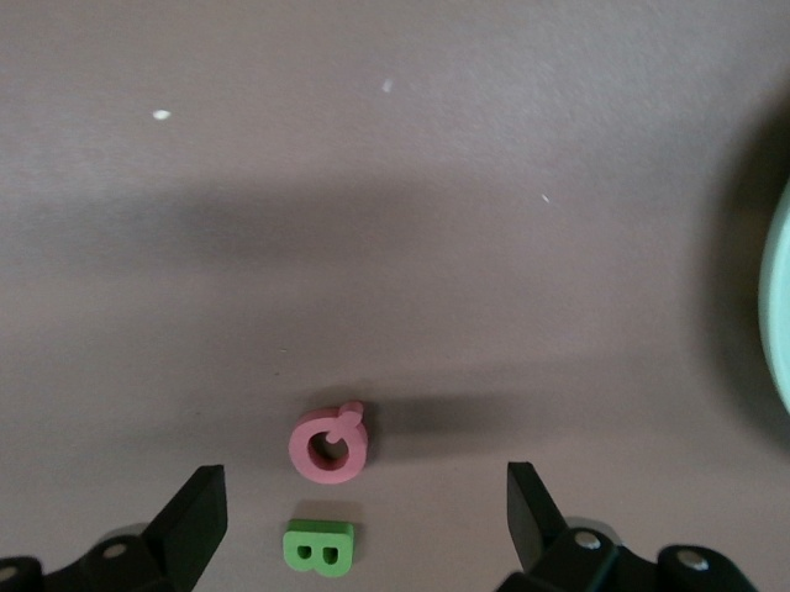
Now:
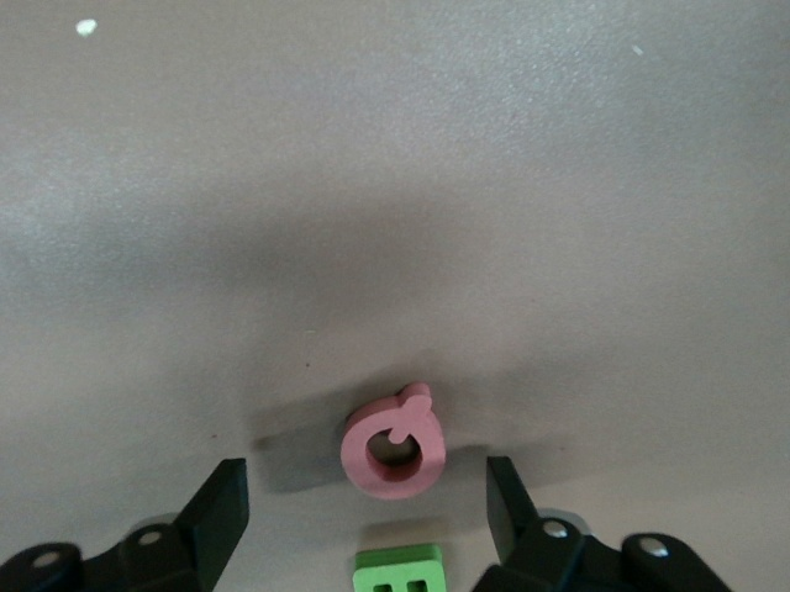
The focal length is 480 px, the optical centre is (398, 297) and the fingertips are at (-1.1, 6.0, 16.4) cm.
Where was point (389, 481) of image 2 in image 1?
[322, 469]
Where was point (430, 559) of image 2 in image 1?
[343, 533]
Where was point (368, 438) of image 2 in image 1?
[311, 436]
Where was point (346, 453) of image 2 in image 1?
[292, 444]
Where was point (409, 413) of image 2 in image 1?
[343, 423]
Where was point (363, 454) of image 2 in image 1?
[305, 447]
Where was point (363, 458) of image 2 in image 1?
[305, 450]
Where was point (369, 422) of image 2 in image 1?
[313, 424]
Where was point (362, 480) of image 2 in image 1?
[302, 466]
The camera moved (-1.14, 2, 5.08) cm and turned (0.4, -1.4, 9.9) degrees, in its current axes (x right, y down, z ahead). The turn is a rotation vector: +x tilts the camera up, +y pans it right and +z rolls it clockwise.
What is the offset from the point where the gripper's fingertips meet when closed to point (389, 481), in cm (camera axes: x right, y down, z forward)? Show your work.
In image 1: (322, 469)
Lens distortion: small
With the camera's turn undone = (322, 469) rotated by (-0.4, 1.4, -9.9) degrees = (365, 482)
Disparity in x = 365 - 389 = -24 px
Pixels from centre = 365 - 398 = -33 px
Depth = (focal length * move right - pixels from centre * move ahead) / disparity = (480 * (-1.14) - (-33) * 5.08) / (-24) = (-547.2 - (-167.64)) / (-24) = -379.56 / (-24) = 15.8 cm
Right of the camera = (x - centre x) * depth / focal length = (389 - 398) * 15.8 / 480 = -0.3 cm
Down from the camera = (y - centre y) * depth / focal length = (481 - 297) * 15.8 / 480 = 6.1 cm
Offset = (right, down, depth) - fingertips = (-0.3, 6.1, 15.8) - (-1.1, 6.0, 16.4) = (0.8, 0.1, -0.6) cm
Between the fingers? yes
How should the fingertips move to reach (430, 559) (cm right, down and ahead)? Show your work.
In image 1: (343, 533)
Lens distortion: small
With the camera's turn undone = (343, 533) rotated by (-0.4, 1.4, -9.9) degrees = (396, 542)
Disparity in x = 396 - 430 = -34 px
Pixels from centre = 396 - 398 = -2 px
Depth = (focal length * move right - pixels from centre * move ahead) / disparity = (480 * (-1.14) - (-2) * 5.08) / (-34) = (-547.2 - (-10.16)) / (-34) = -537.04 / (-34) = 15.8 cm
Right of the camera = (x - centre x) * depth / focal length = (430 - 398) * 15.8 / 480 = 1.1 cm
Down from the camera = (y - centre y) * depth / focal length = (559 - 297) * 15.8 / 480 = 8.6 cm
Offset = (right, down, depth) - fingertips = (1.1, 8.6, 15.8) - (-1.1, 6.0, 16.4) = (2.2, 2.6, -0.6) cm
Between the fingers? no
